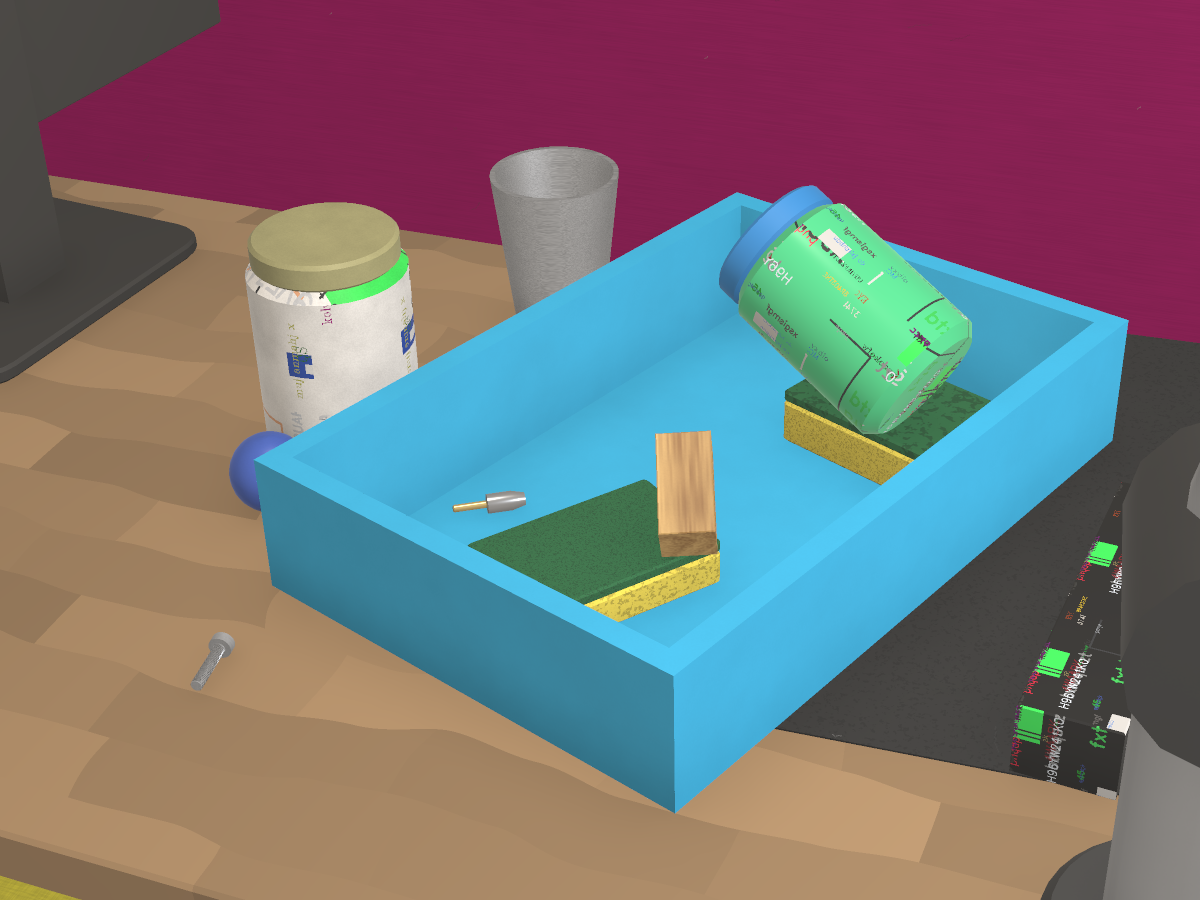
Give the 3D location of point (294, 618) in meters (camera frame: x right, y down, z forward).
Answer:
(-0.150, 0.083, 0.954)

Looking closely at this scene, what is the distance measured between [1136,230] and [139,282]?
2.227 ft

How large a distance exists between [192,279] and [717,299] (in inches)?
13.68

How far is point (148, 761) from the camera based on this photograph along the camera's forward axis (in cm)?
86.8

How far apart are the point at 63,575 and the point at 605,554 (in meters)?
0.280

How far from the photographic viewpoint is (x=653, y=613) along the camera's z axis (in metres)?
0.943

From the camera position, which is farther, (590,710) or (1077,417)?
(1077,417)

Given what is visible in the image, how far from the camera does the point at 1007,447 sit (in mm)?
964

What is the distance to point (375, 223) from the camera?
1022 millimetres

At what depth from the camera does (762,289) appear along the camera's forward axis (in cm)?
98.6

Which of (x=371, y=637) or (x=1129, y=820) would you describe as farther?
(x=371, y=637)

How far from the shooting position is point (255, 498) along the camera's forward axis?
3.317 ft

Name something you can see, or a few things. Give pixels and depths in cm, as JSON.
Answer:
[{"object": "plug", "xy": [495, 502], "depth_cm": 101.3}, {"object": "bolt", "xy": [217, 651], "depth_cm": 92.0}]

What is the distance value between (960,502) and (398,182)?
749 mm

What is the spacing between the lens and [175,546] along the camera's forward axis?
1.009 m

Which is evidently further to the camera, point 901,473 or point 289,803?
point 901,473

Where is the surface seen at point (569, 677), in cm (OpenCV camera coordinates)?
(-1.3, 9.8, 83.8)

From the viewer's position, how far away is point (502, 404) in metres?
1.048
